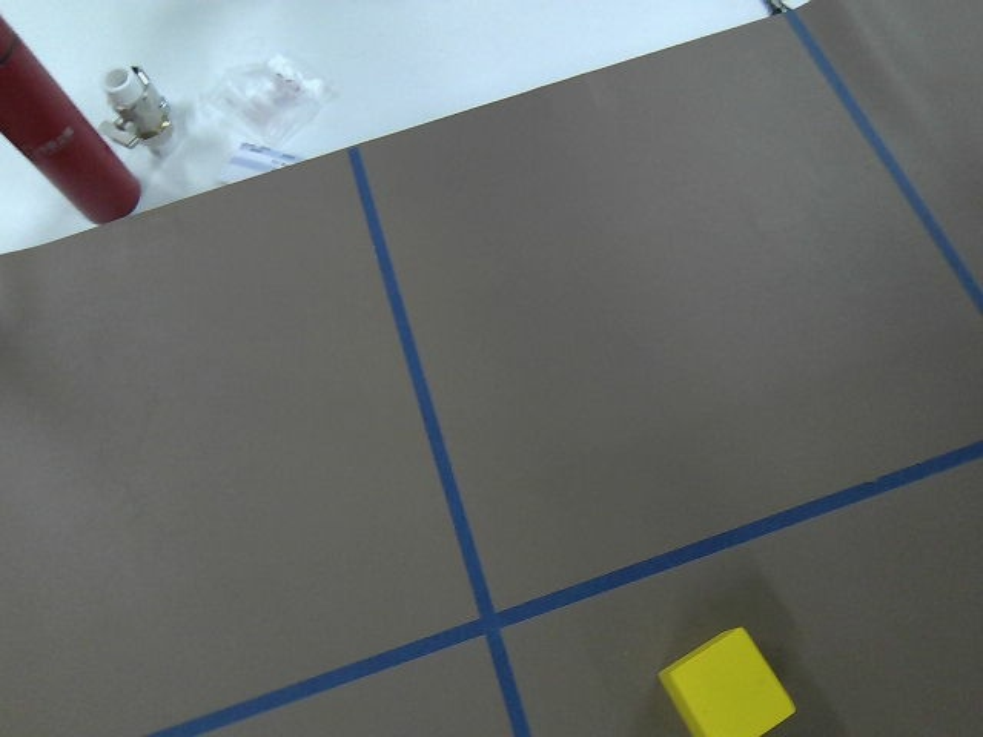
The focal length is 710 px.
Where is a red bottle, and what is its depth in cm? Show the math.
Location: (42, 123)
Edge pixels: (21, 151), (74, 107)
Size in the image = √((74 − 21)² + (151 − 107)²) = 69 px
True size ≈ 5.9 cm
Depth = focal length × true size ÷ size in the image = 710 × 5.9 ÷ 69 = 60.7 cm
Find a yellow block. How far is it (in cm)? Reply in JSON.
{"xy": [725, 690], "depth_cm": 39.1}
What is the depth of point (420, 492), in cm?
49.5
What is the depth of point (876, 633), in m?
0.44
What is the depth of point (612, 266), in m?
0.55
